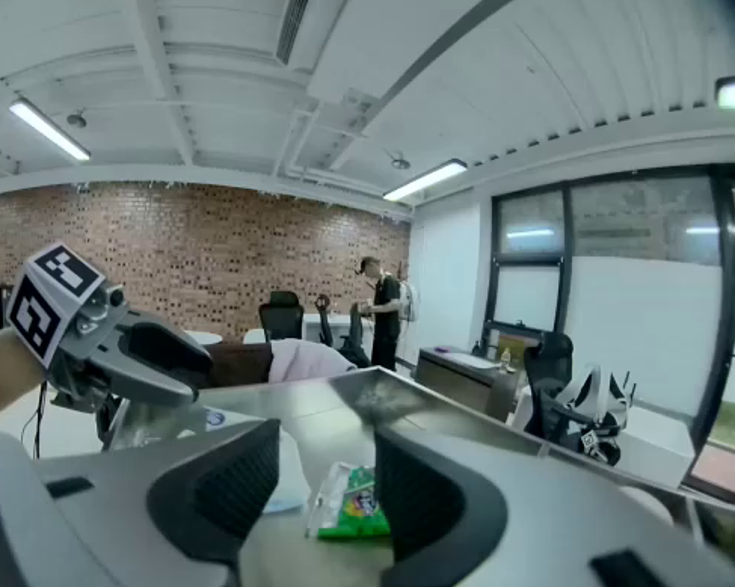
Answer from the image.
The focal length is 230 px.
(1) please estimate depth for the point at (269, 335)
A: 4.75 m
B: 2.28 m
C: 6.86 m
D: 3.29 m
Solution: B: 2.28 m
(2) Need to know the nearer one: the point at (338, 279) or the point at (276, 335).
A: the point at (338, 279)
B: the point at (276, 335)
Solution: B: the point at (276, 335)
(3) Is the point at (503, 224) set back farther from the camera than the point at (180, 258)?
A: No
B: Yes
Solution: B: Yes
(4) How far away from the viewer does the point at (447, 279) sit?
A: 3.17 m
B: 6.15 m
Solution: A: 3.17 m
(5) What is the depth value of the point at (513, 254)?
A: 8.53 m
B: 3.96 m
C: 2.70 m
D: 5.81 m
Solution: C: 2.70 m
